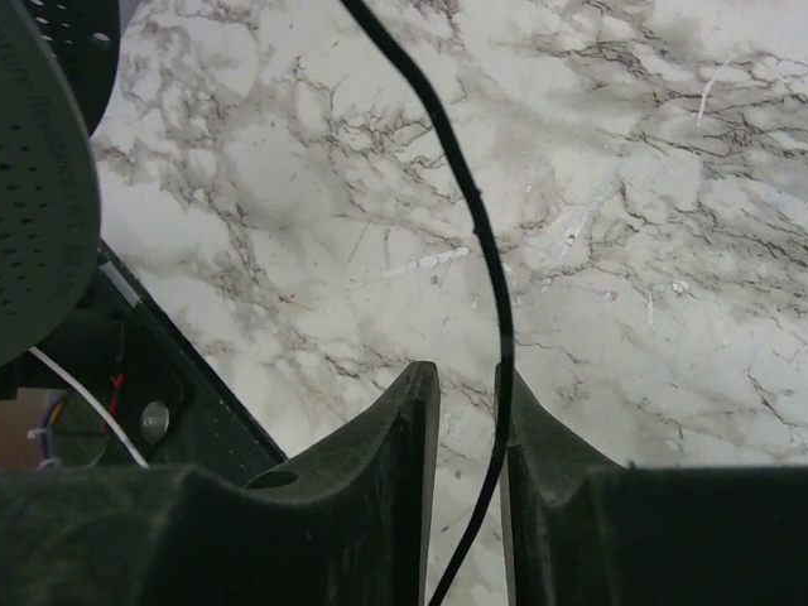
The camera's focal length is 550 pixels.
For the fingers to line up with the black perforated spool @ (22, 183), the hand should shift 7.7 cm to the left.
